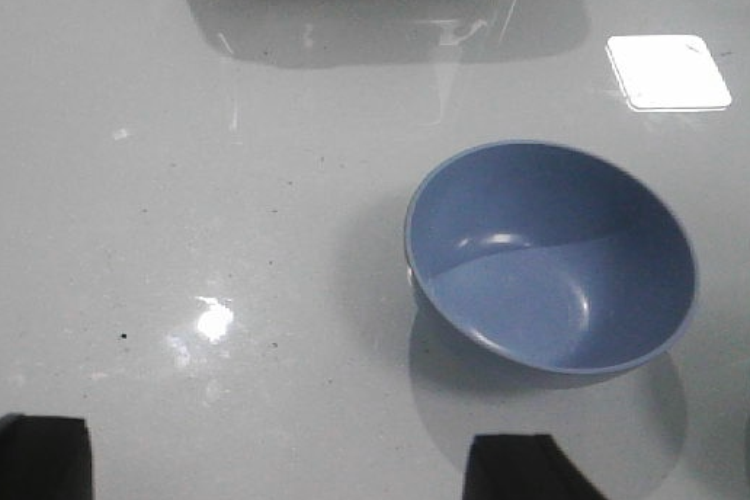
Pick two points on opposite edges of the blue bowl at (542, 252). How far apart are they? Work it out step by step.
Physical size ~ 13.3 cm
Edge pixels: (409, 207), (692, 308)
Size in the image = sqrt((692 - 409)**2 + (308 - 207)**2) = 300 px
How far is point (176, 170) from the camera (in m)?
0.427
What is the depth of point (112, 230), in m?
0.402
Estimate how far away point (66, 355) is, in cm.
36.0
